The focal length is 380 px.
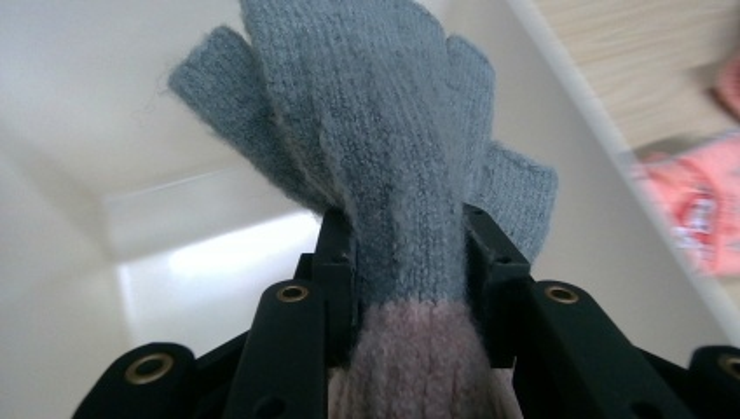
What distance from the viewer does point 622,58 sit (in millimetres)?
361

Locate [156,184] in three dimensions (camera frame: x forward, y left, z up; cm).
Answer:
(24.2, 13.8, 1.6)

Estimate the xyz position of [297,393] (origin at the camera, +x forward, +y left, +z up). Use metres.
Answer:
(0.048, 0.009, -0.024)

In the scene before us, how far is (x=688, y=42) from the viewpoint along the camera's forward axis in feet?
1.269

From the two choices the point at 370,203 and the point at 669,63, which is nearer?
the point at 370,203

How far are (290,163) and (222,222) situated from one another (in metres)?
0.166

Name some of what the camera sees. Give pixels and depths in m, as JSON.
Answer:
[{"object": "grey knitted glove", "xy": [384, 157], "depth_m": 0.088}]

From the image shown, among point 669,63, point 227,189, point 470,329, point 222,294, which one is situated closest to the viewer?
point 470,329

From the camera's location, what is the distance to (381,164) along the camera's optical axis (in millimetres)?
87

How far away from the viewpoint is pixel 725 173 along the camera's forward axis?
0.846ft

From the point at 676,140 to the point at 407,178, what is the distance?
1.213 feet

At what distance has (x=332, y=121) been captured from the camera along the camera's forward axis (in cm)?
8.9

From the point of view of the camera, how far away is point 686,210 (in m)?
0.257

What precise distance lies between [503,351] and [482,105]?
83 millimetres

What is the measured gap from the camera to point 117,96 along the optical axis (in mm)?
190

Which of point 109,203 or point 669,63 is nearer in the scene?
point 109,203

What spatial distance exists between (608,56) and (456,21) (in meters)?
0.235

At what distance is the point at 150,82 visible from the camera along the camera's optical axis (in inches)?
7.44
